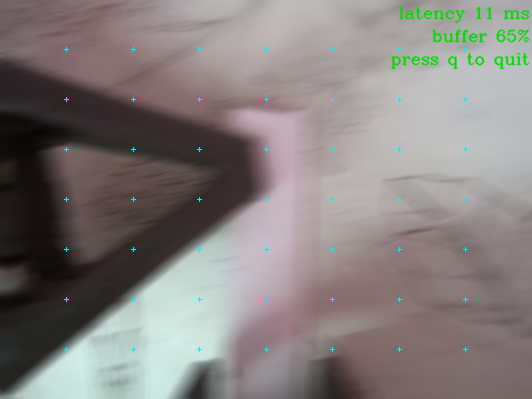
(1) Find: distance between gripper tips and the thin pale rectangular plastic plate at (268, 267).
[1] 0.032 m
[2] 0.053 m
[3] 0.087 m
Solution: [1] 0.032 m
